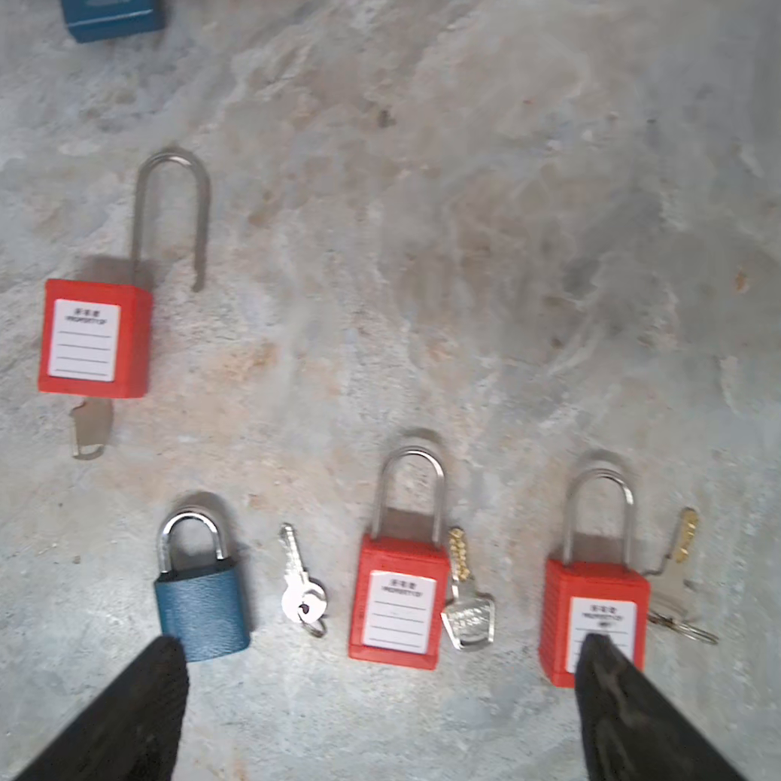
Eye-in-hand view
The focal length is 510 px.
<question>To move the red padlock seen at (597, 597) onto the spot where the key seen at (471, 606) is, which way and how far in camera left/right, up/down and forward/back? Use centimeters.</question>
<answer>left 5.0, down 1.2, forward 1.9</answer>
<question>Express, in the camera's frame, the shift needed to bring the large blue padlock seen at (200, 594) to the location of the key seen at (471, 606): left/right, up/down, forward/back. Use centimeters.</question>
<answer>right 12.1, down 1.1, forward 1.2</answer>
